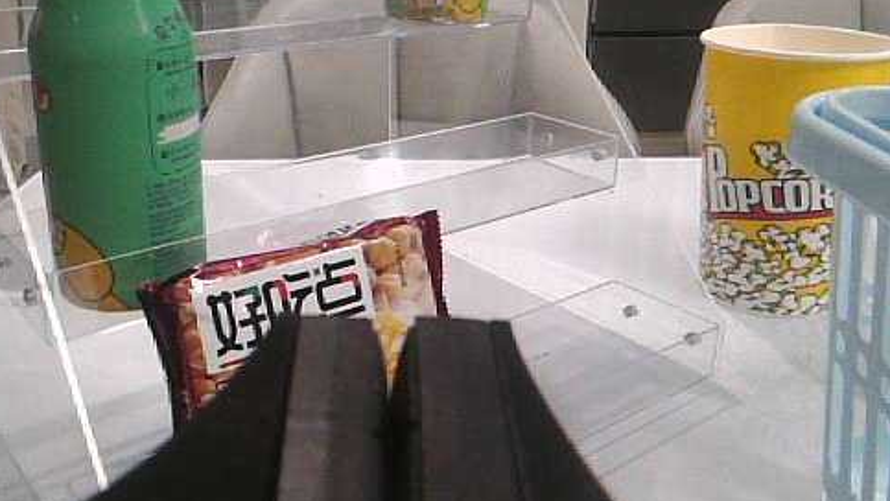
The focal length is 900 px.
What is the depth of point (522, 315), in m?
0.600
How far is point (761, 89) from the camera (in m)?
0.557
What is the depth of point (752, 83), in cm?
56.1
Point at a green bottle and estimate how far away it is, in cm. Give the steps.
Location: (115, 72)
Endpoints: (28, 58), (193, 40)
Size in the image = sqrt((193 - 28)**2 + (58 - 40)**2) = 166 px
Actual size ~ 6.4 cm
Depth = focal length * actual size / size in the image = 900 * 6.4 / 166 = 34.7 cm
